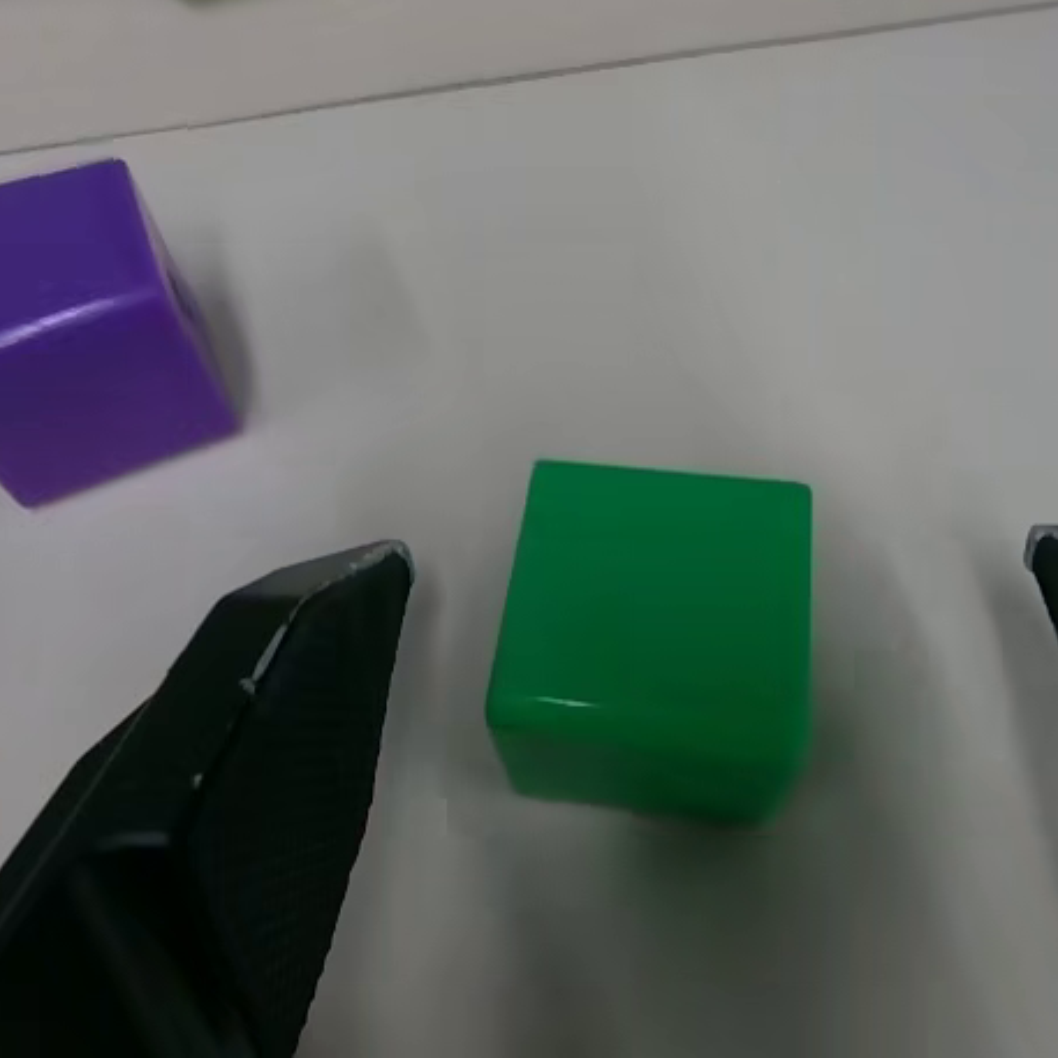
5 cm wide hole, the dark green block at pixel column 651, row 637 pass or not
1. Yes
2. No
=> 1. Yes
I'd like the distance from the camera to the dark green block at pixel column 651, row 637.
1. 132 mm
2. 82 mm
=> 2. 82 mm
